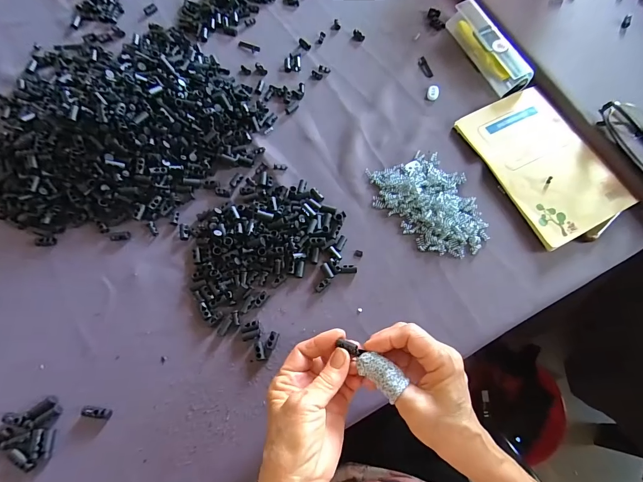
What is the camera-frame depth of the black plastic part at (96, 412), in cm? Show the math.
Edge pixels: (81, 410), (112, 415)
Actual size across the view ≈ 3.0 cm
Apparent size = √((112 − 81)² + (415 − 410)²) = 31 px
Focal length ≈ 330 px
Distance = focal length × actual size ÷ apparent size = 330 × 3.0 ÷ 31 = 31.9 cm
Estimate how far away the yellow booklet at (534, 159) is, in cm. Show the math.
Edge pixels: (489, 104), (598, 236)
Actual size across the view ≈ 22.0 cm
Apparent size = √((598 − 489)² + (236 − 104)²) = 171 px
Distance = focal length × actual size ÷ apparent size = 330 × 22.0 ÷ 171 = 42.5 cm
